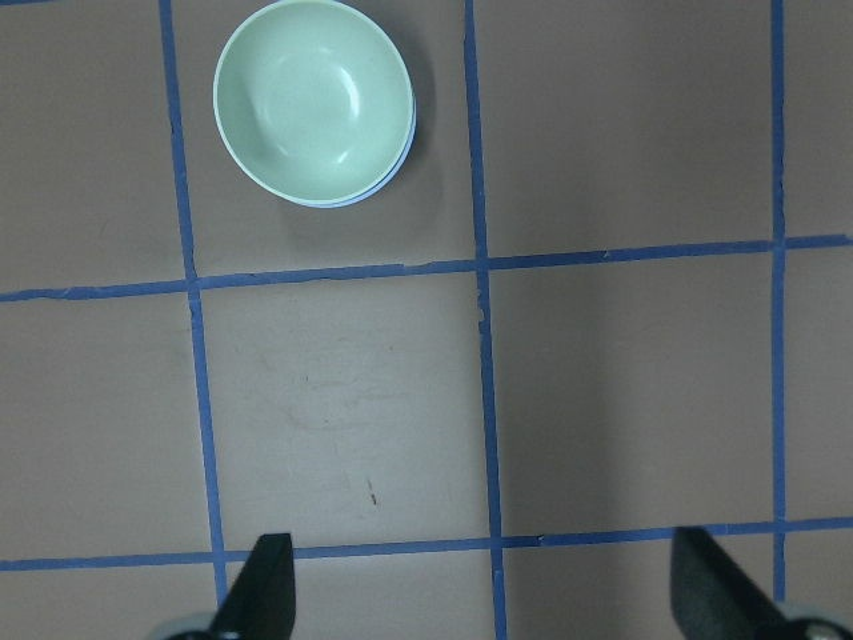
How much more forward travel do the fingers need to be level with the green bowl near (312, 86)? 34.7 cm more.
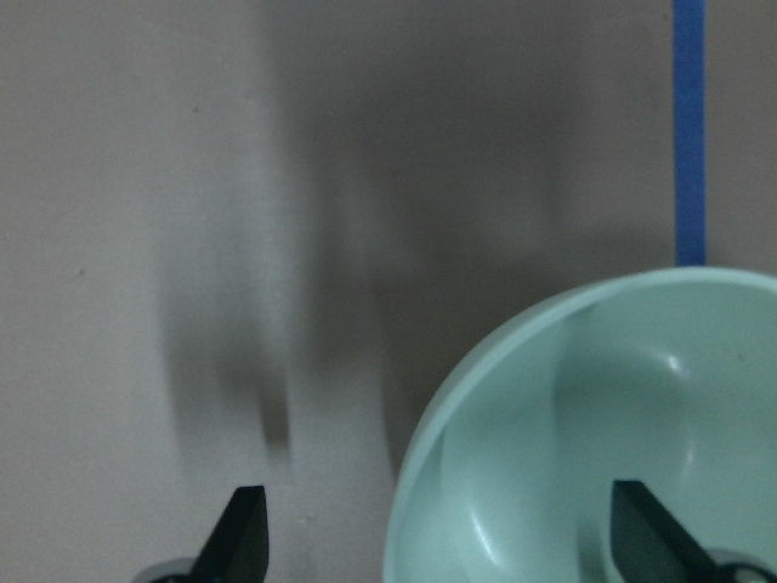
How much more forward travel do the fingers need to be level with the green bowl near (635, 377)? 1.7 cm more.
